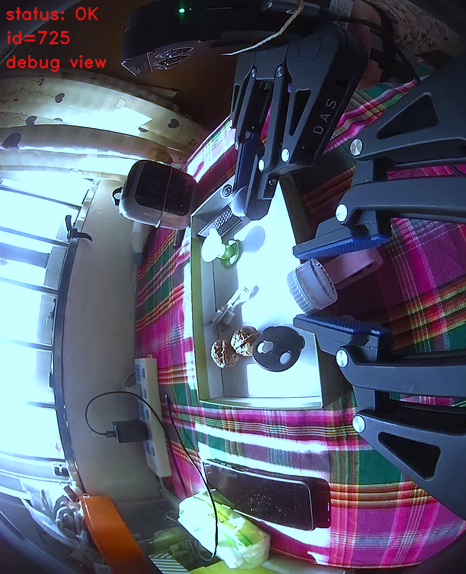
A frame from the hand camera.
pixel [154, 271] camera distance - 47.1 cm
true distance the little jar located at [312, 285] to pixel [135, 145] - 56.1 cm
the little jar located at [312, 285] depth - 10.7 cm
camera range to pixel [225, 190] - 17.0 cm
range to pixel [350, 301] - 15.5 cm
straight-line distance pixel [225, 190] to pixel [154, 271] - 35.7 cm
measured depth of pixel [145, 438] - 32.7 cm
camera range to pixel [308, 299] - 10.8 cm
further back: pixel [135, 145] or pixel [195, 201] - pixel [135, 145]
